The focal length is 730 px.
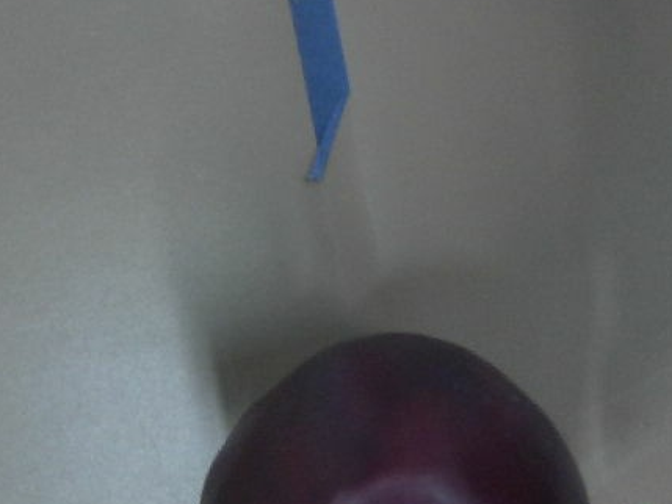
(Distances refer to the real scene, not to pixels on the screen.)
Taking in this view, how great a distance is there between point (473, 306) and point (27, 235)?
0.351 feet

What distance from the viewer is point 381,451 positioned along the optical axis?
12.4 cm

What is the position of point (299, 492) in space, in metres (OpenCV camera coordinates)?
(-0.006, 0.041, 0.123)

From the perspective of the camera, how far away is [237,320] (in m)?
0.173

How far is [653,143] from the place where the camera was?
0.168m

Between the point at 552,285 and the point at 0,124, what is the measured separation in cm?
13.4

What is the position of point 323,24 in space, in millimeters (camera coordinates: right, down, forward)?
(-3, -51, 166)

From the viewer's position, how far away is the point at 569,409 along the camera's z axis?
0.174 m

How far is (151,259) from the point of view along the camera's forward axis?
172 millimetres

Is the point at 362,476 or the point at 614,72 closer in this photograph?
the point at 362,476

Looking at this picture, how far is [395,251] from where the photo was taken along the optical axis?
0.171 m

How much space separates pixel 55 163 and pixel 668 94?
0.463 feet

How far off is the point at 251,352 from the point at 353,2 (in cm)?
8.4

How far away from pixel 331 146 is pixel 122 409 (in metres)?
0.081

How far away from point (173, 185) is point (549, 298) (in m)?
0.092

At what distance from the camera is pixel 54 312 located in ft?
0.568

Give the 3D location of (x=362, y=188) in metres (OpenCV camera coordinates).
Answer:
(0.006, -0.015, 0.169)

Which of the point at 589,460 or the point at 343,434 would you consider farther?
the point at 589,460

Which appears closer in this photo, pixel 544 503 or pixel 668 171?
pixel 544 503

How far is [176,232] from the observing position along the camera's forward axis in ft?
0.561

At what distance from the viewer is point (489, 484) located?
122 mm
